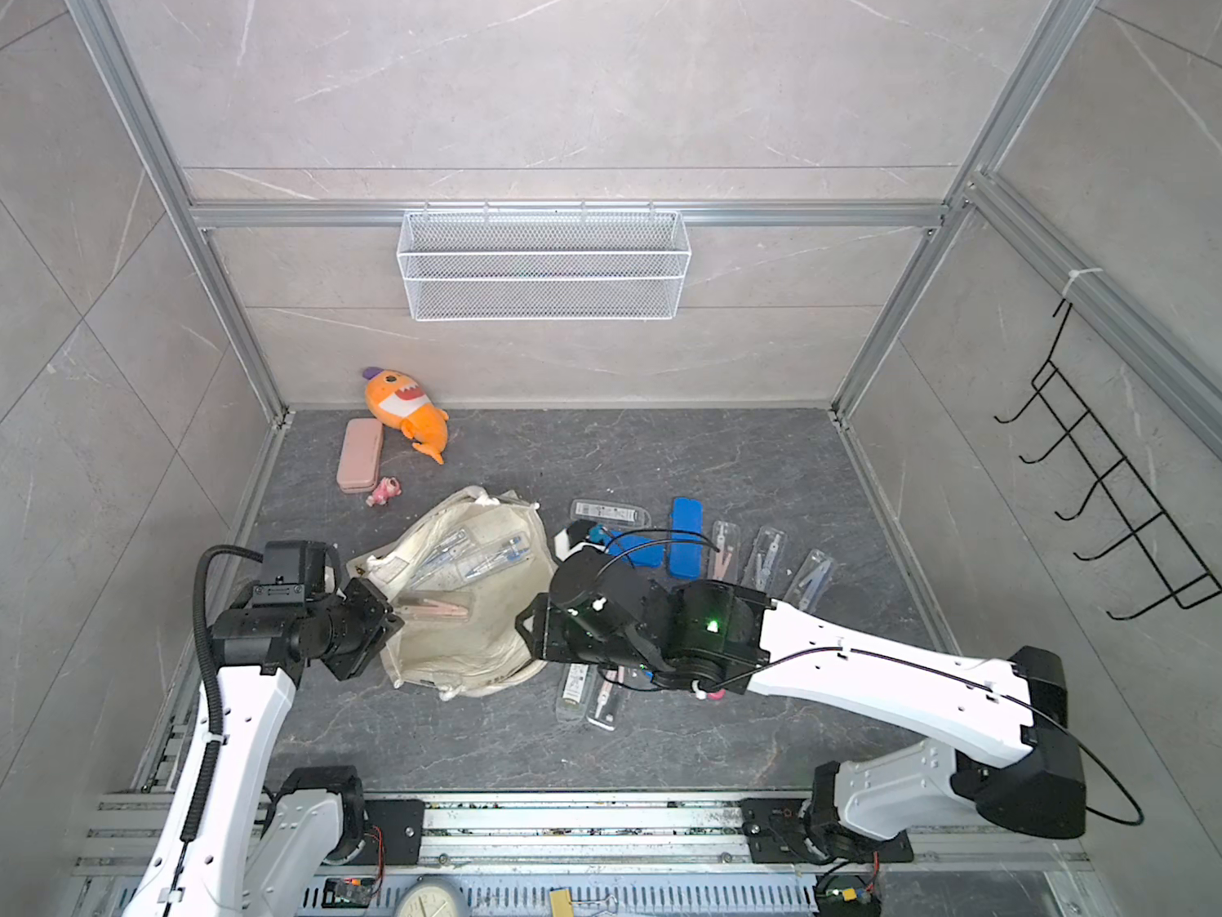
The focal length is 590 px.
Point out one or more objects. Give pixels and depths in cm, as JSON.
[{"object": "orange plush shark toy", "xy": [397, 401], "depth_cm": 112.9}, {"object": "pink rectangular case", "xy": [360, 454], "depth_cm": 112.6}, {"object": "black wire hook rack", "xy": [1188, 580], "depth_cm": 59.0}, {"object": "pink bear figurine", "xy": [387, 488], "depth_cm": 107.2}, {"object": "white wire mesh basket", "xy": [536, 272], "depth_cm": 90.1}]
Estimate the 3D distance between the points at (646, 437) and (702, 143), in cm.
52.3
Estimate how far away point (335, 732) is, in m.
0.83
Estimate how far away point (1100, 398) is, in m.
0.72
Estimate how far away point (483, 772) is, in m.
0.80
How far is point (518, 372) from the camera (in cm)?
120.7
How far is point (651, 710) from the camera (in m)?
0.85
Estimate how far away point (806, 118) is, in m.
0.84
